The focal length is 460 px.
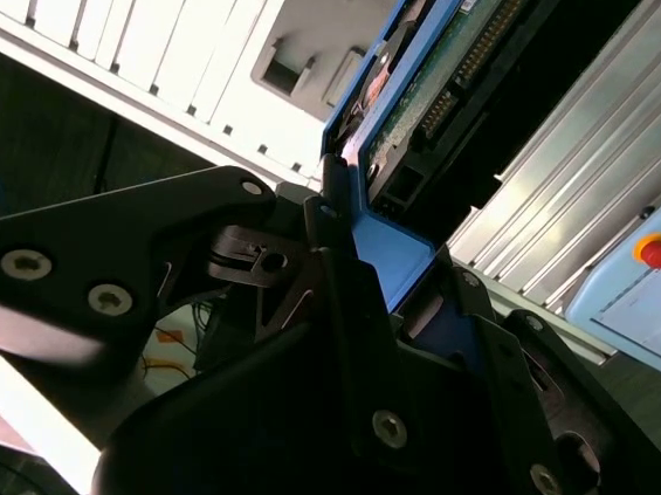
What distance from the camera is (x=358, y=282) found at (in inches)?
3.69

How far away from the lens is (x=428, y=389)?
0.284 feet

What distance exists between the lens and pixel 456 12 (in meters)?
0.131

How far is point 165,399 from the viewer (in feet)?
0.210

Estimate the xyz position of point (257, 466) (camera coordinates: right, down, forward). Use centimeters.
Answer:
(-0.9, 2.8, 6.0)

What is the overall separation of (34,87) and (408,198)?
1458 mm

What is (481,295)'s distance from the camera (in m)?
0.123

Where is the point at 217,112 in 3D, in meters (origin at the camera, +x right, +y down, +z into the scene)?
(-0.114, -0.135, 0.464)

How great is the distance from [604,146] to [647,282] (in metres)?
0.166

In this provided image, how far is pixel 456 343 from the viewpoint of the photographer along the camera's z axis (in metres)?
0.107

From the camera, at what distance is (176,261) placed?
9.5 cm

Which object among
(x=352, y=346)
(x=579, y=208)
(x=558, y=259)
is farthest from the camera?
(x=558, y=259)

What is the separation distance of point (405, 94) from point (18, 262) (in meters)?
0.117

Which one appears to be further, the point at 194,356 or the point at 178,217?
the point at 194,356

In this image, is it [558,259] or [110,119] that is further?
[110,119]

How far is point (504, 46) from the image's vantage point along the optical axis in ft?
0.363

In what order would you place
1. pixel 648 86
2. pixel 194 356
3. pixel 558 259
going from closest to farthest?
pixel 648 86, pixel 558 259, pixel 194 356

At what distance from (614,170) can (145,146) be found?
1.211 meters

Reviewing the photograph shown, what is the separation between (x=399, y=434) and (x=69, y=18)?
0.494 meters

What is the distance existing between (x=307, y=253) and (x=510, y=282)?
0.511 meters

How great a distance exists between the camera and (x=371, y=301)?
91 mm

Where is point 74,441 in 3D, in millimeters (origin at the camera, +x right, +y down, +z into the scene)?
(-35, 27, 65)
